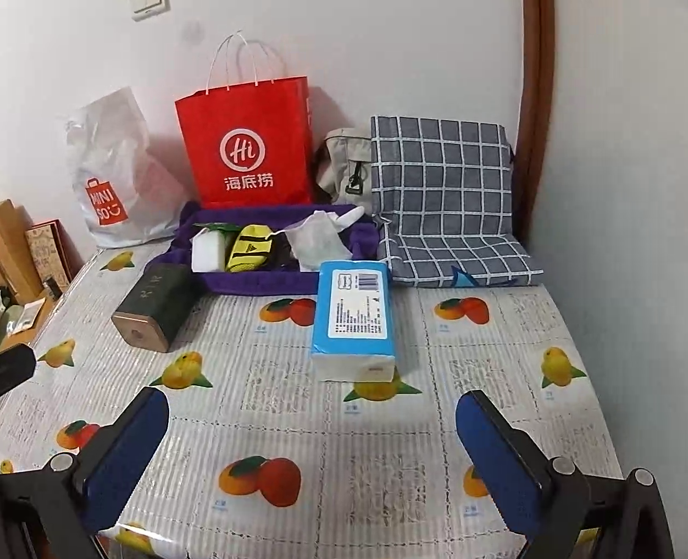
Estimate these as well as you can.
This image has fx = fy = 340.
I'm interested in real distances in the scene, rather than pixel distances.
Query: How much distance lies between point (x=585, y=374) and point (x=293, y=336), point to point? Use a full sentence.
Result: From point (x=585, y=374) to point (x=293, y=336) it is 41.0 cm.
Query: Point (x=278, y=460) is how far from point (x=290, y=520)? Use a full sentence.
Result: A string stretched from point (x=290, y=520) to point (x=278, y=460) would measure 6.7 cm.
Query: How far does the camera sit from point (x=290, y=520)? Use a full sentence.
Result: Along the camera's viewing axis, point (x=290, y=520) is 25.5 cm out.
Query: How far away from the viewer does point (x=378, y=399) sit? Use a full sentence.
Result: In this image, the depth of point (x=378, y=399) is roughly 36.1 cm.
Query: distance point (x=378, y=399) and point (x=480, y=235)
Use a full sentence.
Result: Point (x=480, y=235) lies at a distance from point (x=378, y=399) of about 38.2 cm.
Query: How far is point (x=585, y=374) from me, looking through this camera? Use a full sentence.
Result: Seen from the camera, point (x=585, y=374) lies at a depth of 36.5 cm.
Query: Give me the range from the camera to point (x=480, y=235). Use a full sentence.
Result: In camera coordinates, point (x=480, y=235) has a depth of 59.3 cm.
